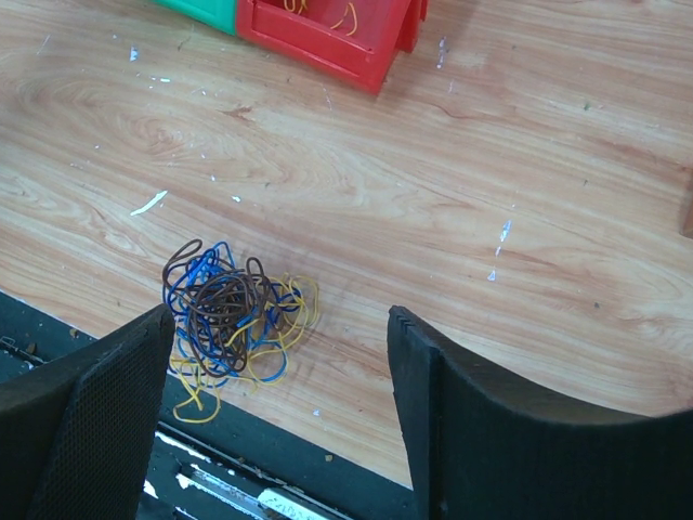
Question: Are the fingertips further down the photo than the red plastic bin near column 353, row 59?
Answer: yes

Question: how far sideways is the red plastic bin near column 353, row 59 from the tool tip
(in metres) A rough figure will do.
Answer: right 0.04 m

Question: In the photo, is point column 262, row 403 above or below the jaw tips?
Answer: below

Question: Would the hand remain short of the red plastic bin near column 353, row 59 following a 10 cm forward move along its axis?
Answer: yes

